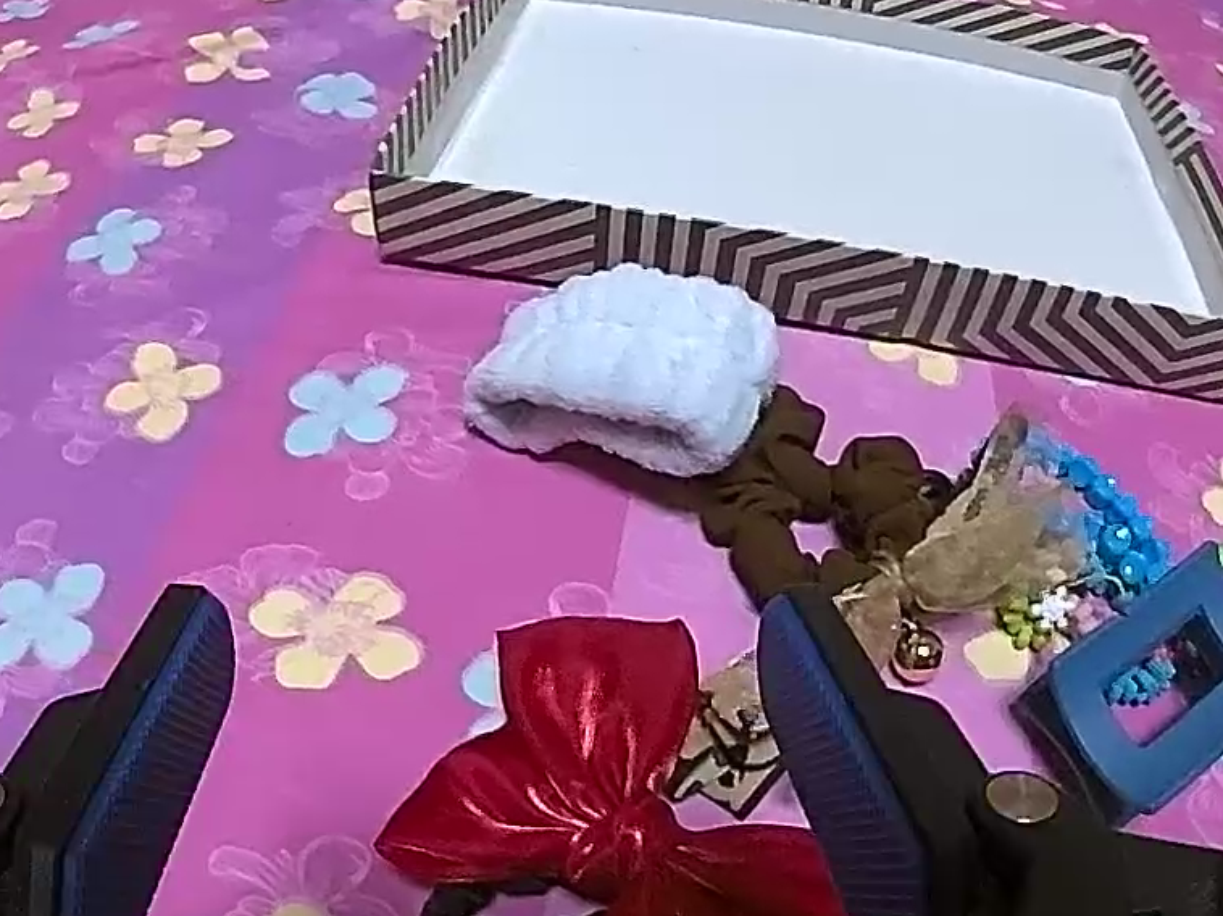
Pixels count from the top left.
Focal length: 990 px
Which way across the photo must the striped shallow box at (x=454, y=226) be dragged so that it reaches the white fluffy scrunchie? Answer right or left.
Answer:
Right.
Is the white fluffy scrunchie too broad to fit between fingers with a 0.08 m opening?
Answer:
No.
